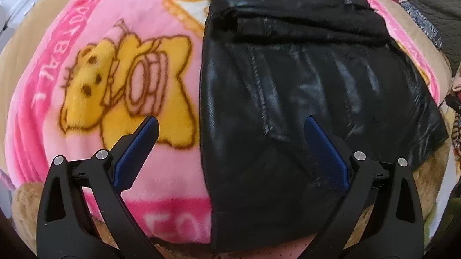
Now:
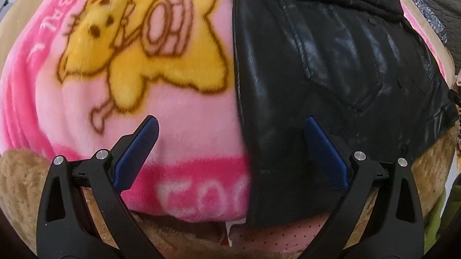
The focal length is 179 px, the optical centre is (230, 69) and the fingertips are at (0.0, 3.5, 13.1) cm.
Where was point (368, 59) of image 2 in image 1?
[338, 102]
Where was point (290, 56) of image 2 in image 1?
[251, 113]
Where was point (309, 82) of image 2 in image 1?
[267, 137]
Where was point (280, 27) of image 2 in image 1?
[244, 84]
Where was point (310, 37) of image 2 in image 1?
[273, 90]
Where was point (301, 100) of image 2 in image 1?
[257, 155]
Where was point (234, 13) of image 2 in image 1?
[201, 74]
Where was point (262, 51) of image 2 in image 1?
[224, 112]
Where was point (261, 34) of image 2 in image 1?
[224, 94]
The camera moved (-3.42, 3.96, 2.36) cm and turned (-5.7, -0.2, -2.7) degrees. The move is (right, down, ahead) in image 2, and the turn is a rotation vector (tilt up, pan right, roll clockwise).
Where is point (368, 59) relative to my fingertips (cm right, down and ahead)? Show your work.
Same point in image 1: (338, 102)
Lens distortion: too large to triangulate
Estimated depth ~ 17.2 cm
Right of the camera ~ 17.1 cm
Down from the camera ~ -1.1 cm
Offset = (right, down, depth) - fingertips = (17.1, -1.1, 17.2) - (0.0, 3.5, 13.1) = (17.1, -4.6, 4.1) cm
Between the fingers? no
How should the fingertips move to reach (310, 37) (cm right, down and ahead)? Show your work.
Same point in image 1: (273, 90)
Lens distortion: too large to triangulate
Estimated depth ~ 16.9 cm
Right of the camera ~ 8.2 cm
Down from the camera ~ -3.3 cm
Offset = (right, down, depth) - fingertips = (8.2, -3.3, 16.9) - (0.0, 3.5, 13.1) = (8.2, -6.8, 3.8) cm
Between the fingers? no
